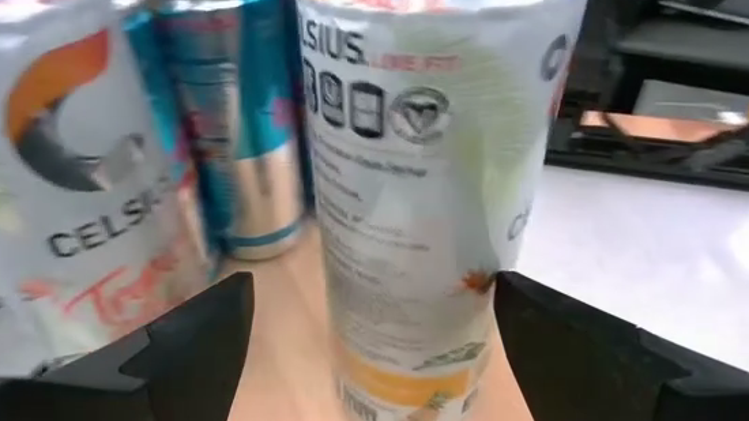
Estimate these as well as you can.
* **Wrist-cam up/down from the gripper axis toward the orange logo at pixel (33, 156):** Up.
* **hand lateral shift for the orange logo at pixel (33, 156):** 72 millimeters left.
